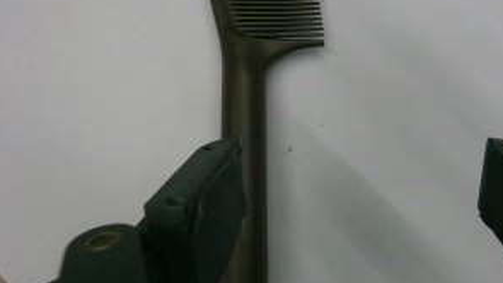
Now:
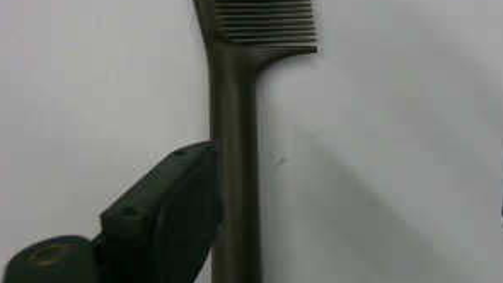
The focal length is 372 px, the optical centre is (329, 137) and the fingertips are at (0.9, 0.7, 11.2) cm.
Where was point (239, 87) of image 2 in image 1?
[250, 76]
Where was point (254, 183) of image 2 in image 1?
[262, 167]
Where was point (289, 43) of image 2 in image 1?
[298, 37]
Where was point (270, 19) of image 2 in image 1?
[280, 13]
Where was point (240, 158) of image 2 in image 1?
[249, 143]
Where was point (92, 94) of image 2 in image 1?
[113, 85]
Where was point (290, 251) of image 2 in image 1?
[295, 237]
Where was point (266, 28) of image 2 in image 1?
[277, 22]
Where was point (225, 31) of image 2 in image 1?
[239, 25]
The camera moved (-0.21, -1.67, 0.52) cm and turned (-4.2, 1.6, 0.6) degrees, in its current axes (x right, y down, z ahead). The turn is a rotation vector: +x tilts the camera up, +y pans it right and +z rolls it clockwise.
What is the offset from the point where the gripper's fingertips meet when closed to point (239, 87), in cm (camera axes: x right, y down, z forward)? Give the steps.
In image 1: (250, 76)
Lens distortion: small
With the camera's turn undone = (250, 76) rotated by (4.2, -1.6, -0.6) degrees = (237, 48)
Parallax in y = 48 - 87 = -39 px
Pixels from centre = 48 - 137 = -89 px
Depth = (focal length × move down - pixels from centre × move ahead) / parallax = (372 × (-1.67) - (-89) × 0.52) / (-39) = (-621.24 - (-46.28)) / (-39) = -574.96 / (-39) = 14.7 cm
Right of the camera = (x - centre x) × depth / focal length = (239 - 329) × 14.7 / 372 = -3.6 cm
Down from the camera = (y - centre y) × depth / focal length = (87 - 137) × 14.7 / 372 = -2.0 cm
Offset = (right, down, depth) - fingertips = (-3.6, -2.0, 14.7) - (0.9, 0.7, 11.2) = (-4.5, -2.7, 3.5) cm
Between the fingers? no
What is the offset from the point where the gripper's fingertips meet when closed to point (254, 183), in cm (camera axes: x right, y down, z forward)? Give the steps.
In image 1: (262, 167)
Lens distortion: small
With the camera's turn undone = (262, 167) rotated by (4.2, -1.6, -0.6) degrees = (252, 141)
Parallax in y = 141 - 183 = -42 px
Pixels from centre = 141 - 137 = 4 px
Depth = (focal length × move down - pixels from centre × move ahead) / parallax = (372 × (-1.67) - 4 × 0.52) / (-42) = (-621.24 - 2.08) / (-42) = -623.32 / (-42) = 14.8 cm
Right of the camera = (x - centre x) × depth / focal length = (254 - 329) × 14.8 / 372 = -3.0 cm
Down from the camera = (y - centre y) × depth / focal length = (183 - 137) × 14.8 / 372 = 1.8 cm
Offset = (right, down, depth) - fingertips = (-3.0, 1.8, 14.8) - (0.9, 0.7, 11.2) = (-3.9, 1.1, 3.6) cm
Between the fingers? no
